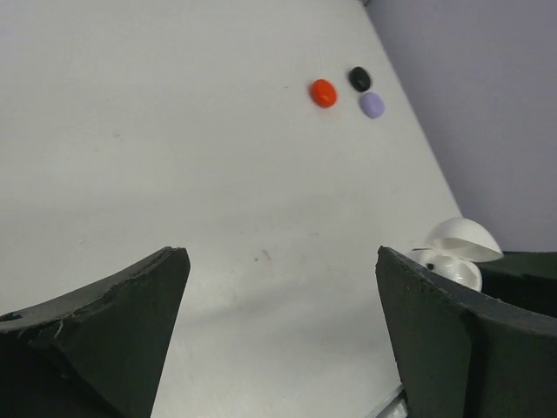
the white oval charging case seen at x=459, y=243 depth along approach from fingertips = 0.019 metres
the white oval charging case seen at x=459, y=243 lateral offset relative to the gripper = right 0.092 metres
